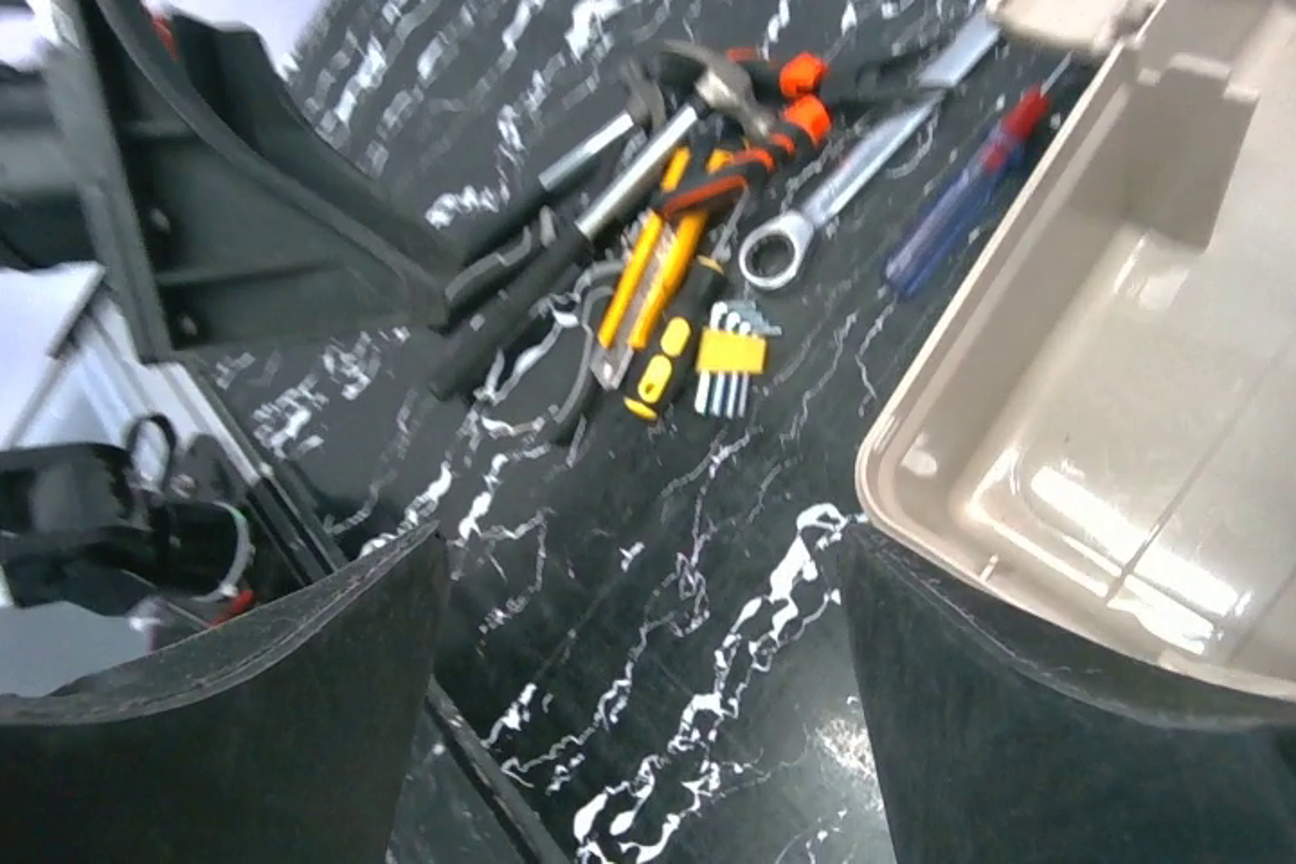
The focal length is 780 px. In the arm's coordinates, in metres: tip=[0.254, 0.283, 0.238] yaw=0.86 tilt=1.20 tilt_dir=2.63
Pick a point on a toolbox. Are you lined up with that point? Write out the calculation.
Toolbox: pixel (1147, 360)
Where the gripper would land, going straight down: (870, 604)
Error right in the picture: about 0.119 m
Error up in the picture: about 0.089 m
Picture right, in the arm's axes = (cos(yaw), sin(yaw)) = (cos(0.86), sin(0.86)) = (0.652, 0.758)
Picture up, in the arm's axes = (-sin(yaw), cos(yaw)) = (-0.758, 0.652)
Move = error right * picture right + error up * picture up = 0.119 * (0.652, 0.758) + 0.089 * (-0.758, 0.652) = (0.010, 0.148) m
New position = tip + move = (0.254, 0.283) + (0.010, 0.148) = (0.264, 0.431) m
Length of the move = sqrt(0.010^2 + 0.148^2) = 0.148 m
Lined up (within 0.02 m)? 0.148 >= 0.02, so no
